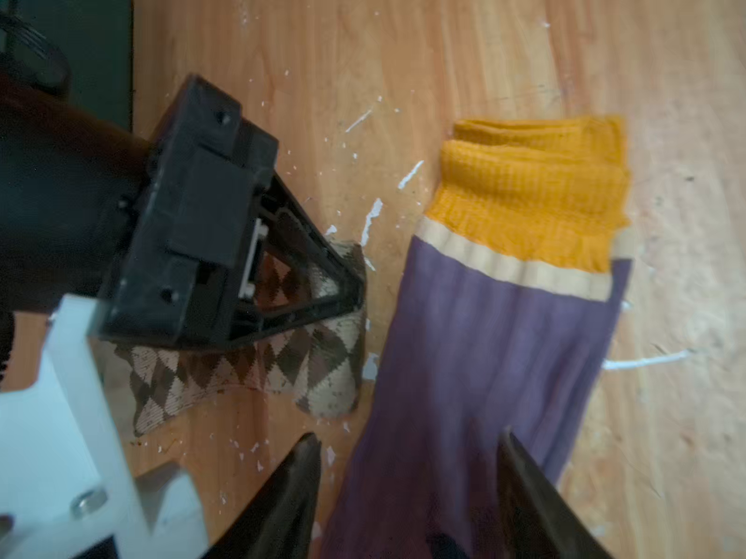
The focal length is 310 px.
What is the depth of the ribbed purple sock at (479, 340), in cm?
13.1
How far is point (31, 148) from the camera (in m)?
0.073
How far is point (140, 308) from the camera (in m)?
0.069
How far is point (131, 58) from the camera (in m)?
0.308
